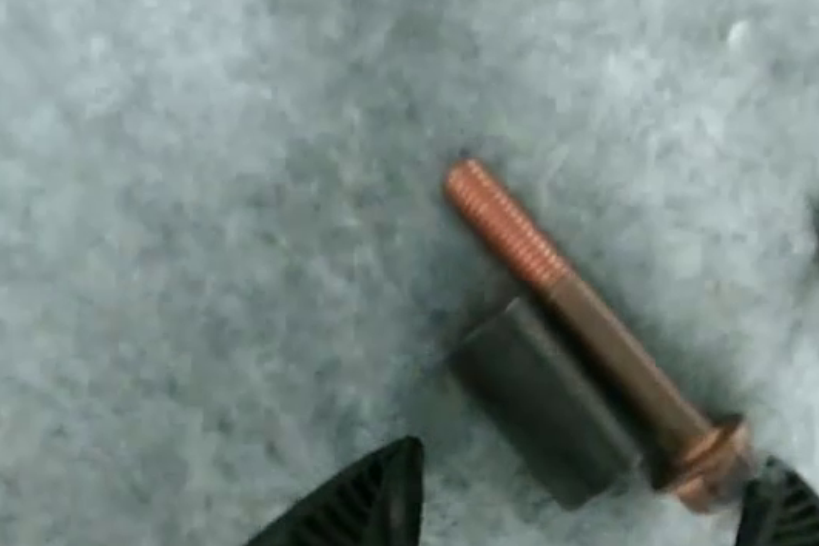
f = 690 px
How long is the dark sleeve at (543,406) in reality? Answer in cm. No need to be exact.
3
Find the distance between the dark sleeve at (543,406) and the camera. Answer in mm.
111
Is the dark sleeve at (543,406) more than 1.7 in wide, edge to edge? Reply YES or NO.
NO
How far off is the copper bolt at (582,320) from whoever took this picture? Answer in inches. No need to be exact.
5
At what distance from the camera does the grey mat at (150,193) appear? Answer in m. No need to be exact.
0.12
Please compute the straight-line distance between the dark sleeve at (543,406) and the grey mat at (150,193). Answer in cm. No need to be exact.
8
